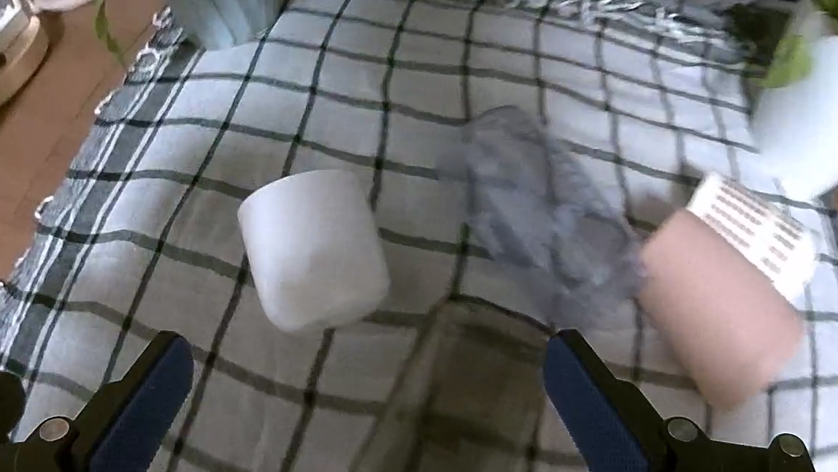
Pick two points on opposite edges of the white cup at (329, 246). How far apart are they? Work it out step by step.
Physical size ≈ 6.5 cm
Edge pixels: (250, 270), (378, 233)
Size in the image = √((378 − 250)² + (270 − 233)²) = 133 px
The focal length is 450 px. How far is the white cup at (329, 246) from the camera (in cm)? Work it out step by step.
Distance from the camera = focal length × physical size / size in the image = 450 × 6.5 / 133 = 22.0 cm
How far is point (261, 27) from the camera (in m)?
0.386
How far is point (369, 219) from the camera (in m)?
0.218
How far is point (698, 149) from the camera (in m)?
0.297
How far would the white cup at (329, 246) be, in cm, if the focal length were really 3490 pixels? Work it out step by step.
Distance from the camera = focal length × physical size / size in the image = 3490 × 6.5 / 133 = 170.6 cm
